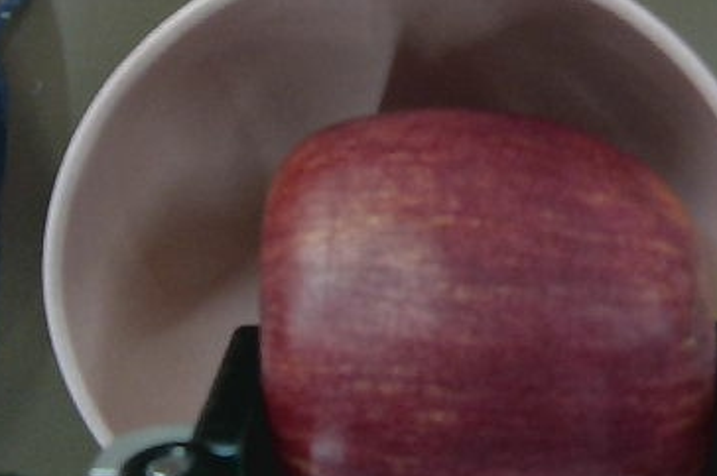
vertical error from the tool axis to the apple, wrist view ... up: 17 mm
